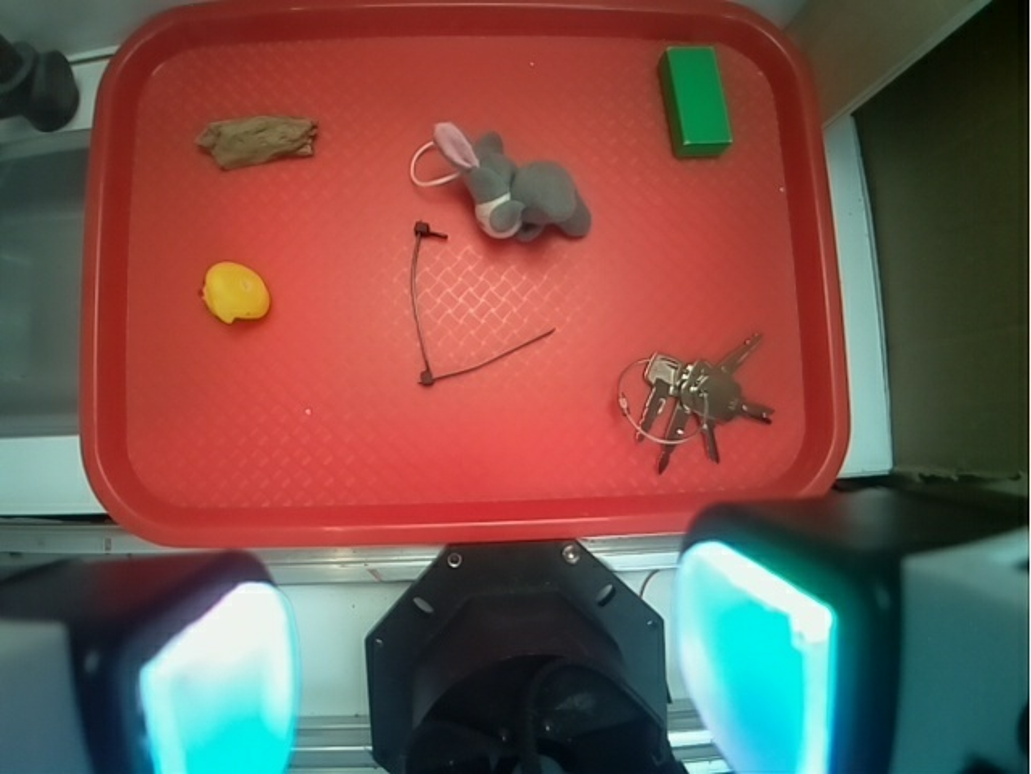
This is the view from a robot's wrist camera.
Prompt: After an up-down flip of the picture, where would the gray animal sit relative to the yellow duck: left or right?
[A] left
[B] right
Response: [B]

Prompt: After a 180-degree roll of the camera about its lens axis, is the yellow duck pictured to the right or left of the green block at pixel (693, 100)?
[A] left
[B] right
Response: [B]

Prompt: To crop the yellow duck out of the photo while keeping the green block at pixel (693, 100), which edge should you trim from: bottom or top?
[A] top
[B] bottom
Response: [B]

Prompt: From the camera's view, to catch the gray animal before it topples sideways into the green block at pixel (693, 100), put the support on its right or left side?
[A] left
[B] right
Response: [B]

